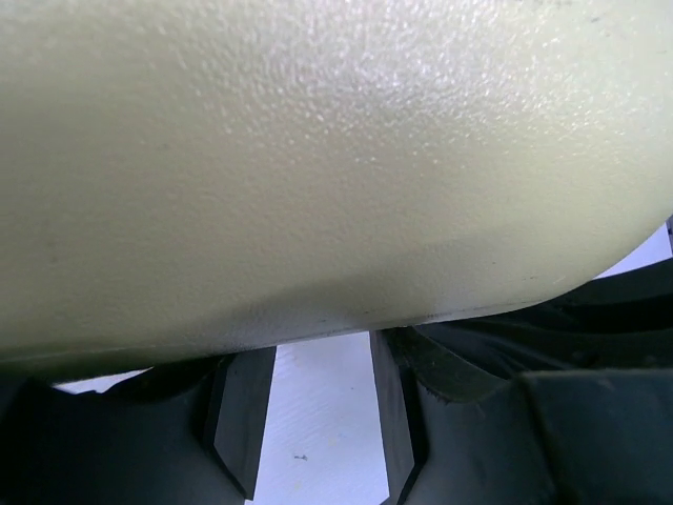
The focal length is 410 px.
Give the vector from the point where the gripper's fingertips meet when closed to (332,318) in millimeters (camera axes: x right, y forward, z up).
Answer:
(5, -68, 4)

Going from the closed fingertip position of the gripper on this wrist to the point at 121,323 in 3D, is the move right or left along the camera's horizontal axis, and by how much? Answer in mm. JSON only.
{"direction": "left", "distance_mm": 29}

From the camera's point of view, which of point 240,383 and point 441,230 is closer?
point 441,230

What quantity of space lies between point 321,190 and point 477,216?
2.9 cm

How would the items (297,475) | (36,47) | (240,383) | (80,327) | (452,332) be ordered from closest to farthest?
(36,47)
(80,327)
(240,383)
(452,332)
(297,475)

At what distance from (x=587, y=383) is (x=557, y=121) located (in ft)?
0.142

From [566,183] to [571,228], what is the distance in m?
0.013

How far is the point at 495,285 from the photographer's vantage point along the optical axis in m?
0.088

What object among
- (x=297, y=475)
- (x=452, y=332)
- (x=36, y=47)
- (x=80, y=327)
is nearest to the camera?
(x=36, y=47)

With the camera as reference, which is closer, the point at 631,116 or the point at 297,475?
the point at 631,116

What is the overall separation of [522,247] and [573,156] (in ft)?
0.064

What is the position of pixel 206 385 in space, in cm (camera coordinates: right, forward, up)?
(-2.4, 7.6, -2.3)

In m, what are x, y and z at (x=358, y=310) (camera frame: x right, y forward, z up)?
(0.004, 0.082, -0.010)

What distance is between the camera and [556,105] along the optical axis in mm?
59

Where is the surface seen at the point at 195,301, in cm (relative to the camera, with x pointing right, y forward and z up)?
(-2.3, 6.6, -0.7)

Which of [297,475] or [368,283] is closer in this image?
[368,283]

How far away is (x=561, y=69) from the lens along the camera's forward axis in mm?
55

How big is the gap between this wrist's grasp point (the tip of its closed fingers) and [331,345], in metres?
0.147

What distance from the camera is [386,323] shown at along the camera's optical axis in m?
0.093

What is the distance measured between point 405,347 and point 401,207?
0.042 metres

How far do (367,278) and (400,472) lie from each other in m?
0.042

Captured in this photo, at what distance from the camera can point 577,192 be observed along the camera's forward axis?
0.238ft

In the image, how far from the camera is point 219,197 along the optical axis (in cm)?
5.4

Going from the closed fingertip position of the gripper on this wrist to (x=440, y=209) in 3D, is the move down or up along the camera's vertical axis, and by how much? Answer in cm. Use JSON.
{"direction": "up", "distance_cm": 2.4}

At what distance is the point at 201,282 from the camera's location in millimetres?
63

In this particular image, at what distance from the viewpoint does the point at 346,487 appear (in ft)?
0.961

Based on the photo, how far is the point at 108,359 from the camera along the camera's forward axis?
2.81 inches
